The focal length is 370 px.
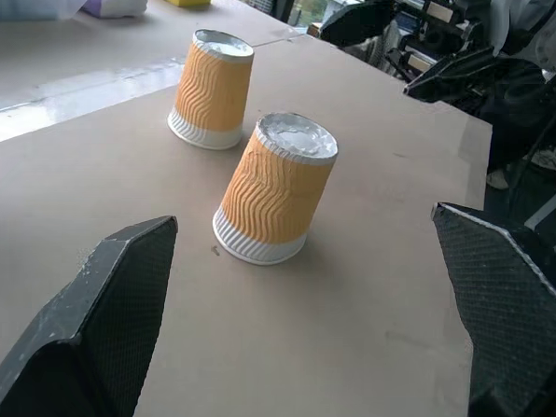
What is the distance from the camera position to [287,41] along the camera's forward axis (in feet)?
2.141

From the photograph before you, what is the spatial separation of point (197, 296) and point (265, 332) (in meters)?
0.044

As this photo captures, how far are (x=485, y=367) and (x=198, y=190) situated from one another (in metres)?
0.236

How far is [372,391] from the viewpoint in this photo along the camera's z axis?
0.672ft

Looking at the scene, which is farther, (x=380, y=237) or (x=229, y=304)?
(x=380, y=237)

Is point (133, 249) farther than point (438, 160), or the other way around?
point (438, 160)

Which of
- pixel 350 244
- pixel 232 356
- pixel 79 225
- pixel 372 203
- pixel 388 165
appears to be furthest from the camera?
pixel 388 165

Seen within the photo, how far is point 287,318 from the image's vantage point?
0.223m

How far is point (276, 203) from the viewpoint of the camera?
23.0cm

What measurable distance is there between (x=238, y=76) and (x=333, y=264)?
0.173 m

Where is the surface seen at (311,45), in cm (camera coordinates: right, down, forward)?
(6.0, -29.9, 67.5)

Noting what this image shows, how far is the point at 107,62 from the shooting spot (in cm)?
39.3

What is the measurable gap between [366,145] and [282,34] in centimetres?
35.6

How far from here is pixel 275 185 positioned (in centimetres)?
22.4

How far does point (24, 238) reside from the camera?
203 mm

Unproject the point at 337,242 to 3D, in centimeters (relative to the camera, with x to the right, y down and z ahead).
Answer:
(4.6, 2.6, 29.0)

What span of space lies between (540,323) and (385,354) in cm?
18.1

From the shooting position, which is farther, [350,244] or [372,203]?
[372,203]

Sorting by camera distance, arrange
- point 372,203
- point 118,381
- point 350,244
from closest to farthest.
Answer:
point 118,381
point 350,244
point 372,203

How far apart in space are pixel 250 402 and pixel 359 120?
1.269 ft

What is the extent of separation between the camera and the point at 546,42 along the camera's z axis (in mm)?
292

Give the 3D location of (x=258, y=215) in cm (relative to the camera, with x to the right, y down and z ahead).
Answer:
(-1.2, 0.5, 23.5)

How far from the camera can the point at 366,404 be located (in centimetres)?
19.8
